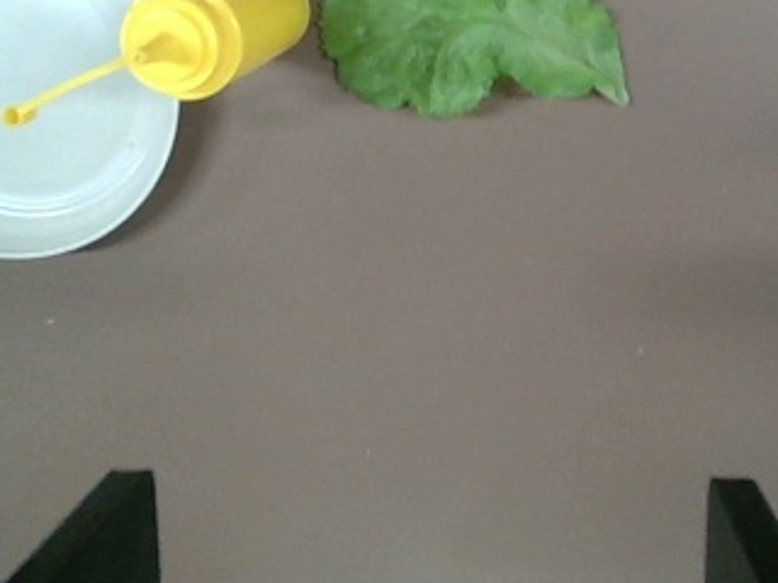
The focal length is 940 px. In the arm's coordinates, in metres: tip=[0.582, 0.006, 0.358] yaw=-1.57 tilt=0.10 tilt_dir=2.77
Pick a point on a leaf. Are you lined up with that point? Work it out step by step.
Leaf: pixel (460, 13)
Spot straight below the gripper: (498, 132)
Offset right in the image ≈ -0.018 m
Offset up in the image ≈ 0.065 m
Image right, in the arm's axes = (cos(yaw), sin(yaw)) = (cos(-1.57), sin(-1.57)) = (0.001, -1.000)
Image up, in the arm's axes = (-sin(yaw), cos(yaw)) = (1.000, 0.001)
Move = offset right × image right + offset up × image up = -0.018 × (0.001, -1.000) + 0.065 × (1.000, 0.001) = (0.065, 0.018) m
Target = tip + move = (0.582, 0.006) + (0.065, 0.018) = (0.647, 0.024) m
Distance to move = √(0.065² + 0.018²) = 0.067 m
Lined up (within 0.02 m)? 0.067 ≥ 0.02, so no
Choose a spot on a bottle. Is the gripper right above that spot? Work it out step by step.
Bottle: pixel (217, 35)
Spot straight below the gripper: (498, 132)
Offset right in the image ≈ -0.102 m
Offset up in the image ≈ 0.065 m
Image right, in the arm's axes = (cos(yaw), sin(yaw)) = (cos(-1.57), sin(-1.57)) = (0.001, -1.000)
Image up, in the arm's axes = (-sin(yaw), cos(yaw)) = (1.000, 0.001)
Move = offset right × image right + offset up × image up = -0.102 × (0.001, -1.000) + 0.065 × (1.000, 0.001) = (0.065, 0.102) m
Target = tip + move = (0.582, 0.006) + (0.065, 0.102) = (0.647, 0.108) m
Distance to move = √(0.065² + 0.102²) = 0.121 m
Lined up (within 0.02 m)? 0.121 ≥ 0.02, so no
